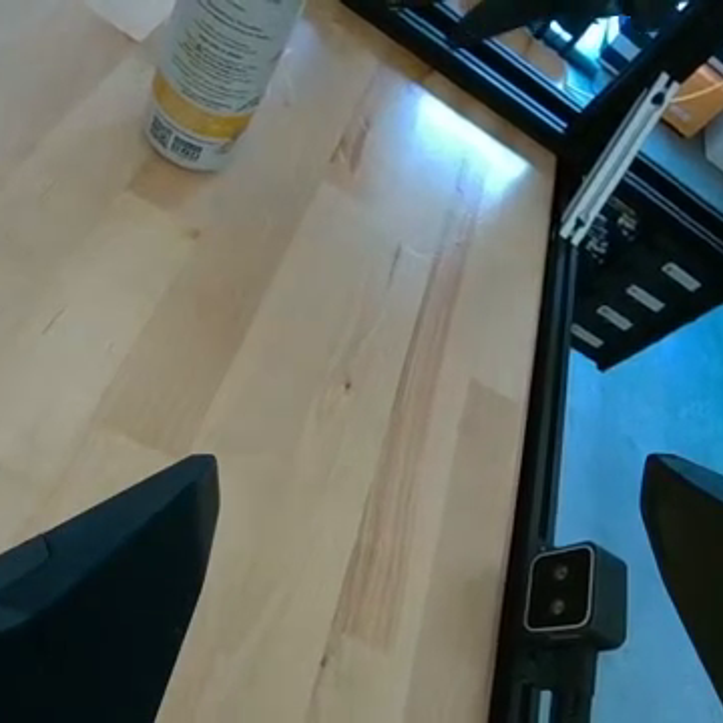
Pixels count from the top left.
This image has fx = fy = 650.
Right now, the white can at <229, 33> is 0.283m from the gripper tips.
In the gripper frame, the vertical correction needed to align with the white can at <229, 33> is 0.101m up.
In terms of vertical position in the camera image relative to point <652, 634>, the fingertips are further up.
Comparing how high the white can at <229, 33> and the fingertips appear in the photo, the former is higher.
